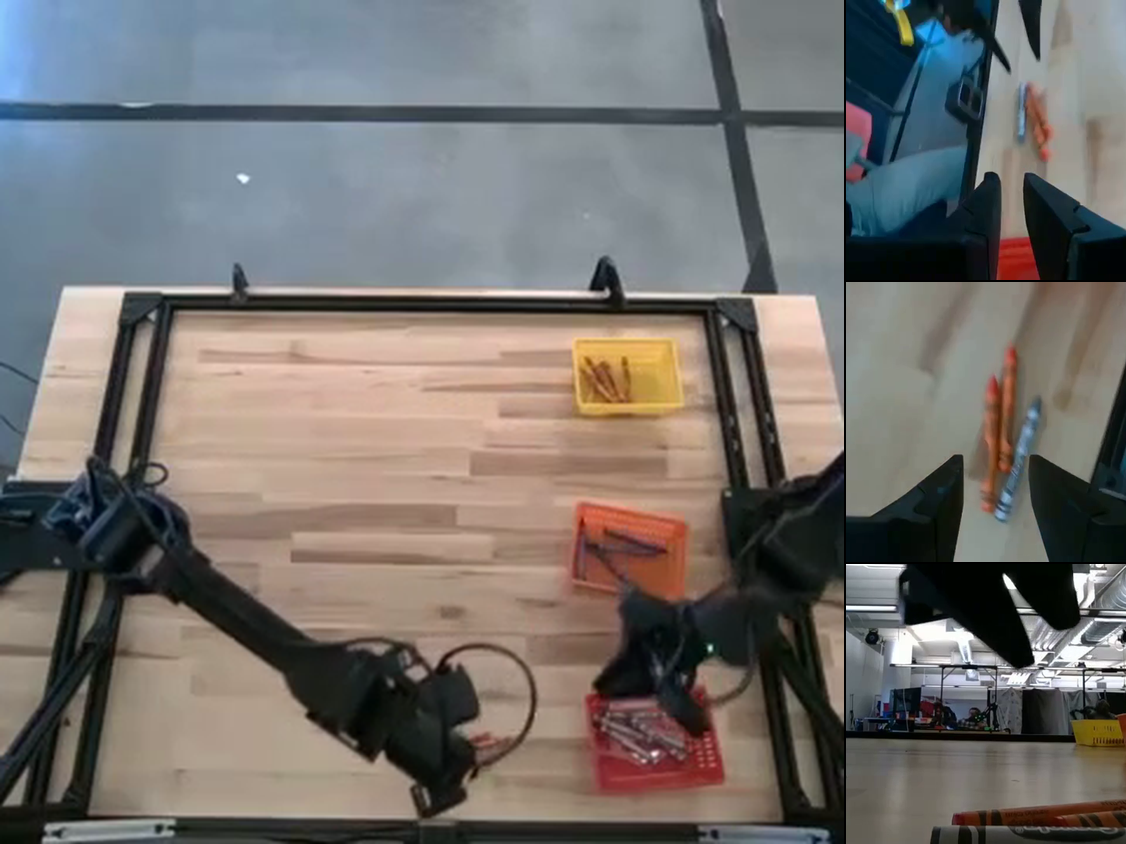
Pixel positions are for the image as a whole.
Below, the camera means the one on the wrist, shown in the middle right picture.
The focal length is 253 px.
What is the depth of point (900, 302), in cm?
16.8
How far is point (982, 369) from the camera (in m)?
0.18
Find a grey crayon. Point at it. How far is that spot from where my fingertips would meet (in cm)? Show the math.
Where the fingertips would meet: at (999, 468), depth ≈ 11.0 cm
Grey crayon: at (1019, 457), depth ≈ 17.5 cm
Ahead = object depth − fingertip depth = 17.5 − 11.0 = 6.5 cm
Right of the fingertips ≈ 2.0 cm
Down from the fingertips ≈ 0.4 cm
Distance = √(ahead² + right² + down²) = √(6.5² + 2.0² + 0.4²) = 6.8 cm
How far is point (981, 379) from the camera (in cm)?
17.8
